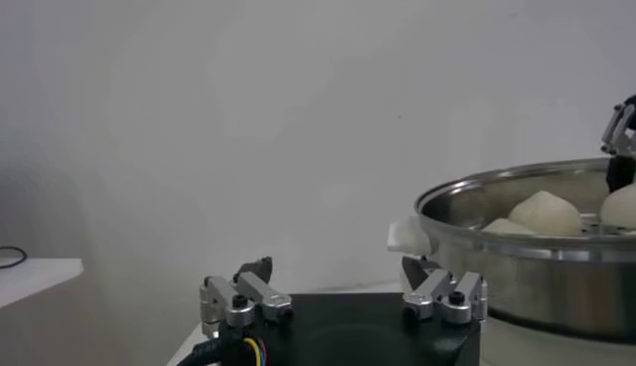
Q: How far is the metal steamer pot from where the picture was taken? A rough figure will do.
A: 218 mm
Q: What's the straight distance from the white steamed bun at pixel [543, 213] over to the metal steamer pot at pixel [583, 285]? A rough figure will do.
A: 180 mm
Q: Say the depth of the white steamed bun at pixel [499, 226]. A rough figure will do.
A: 340 mm
